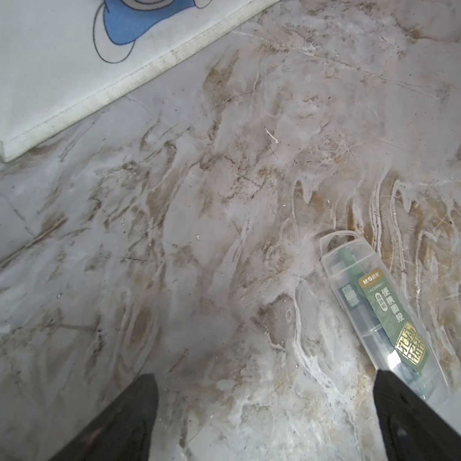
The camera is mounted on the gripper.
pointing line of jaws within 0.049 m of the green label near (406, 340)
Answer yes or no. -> No.
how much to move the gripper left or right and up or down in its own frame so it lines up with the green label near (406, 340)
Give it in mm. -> 100 mm to the right / 57 mm down.
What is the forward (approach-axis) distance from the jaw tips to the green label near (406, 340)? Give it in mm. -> 74 mm.
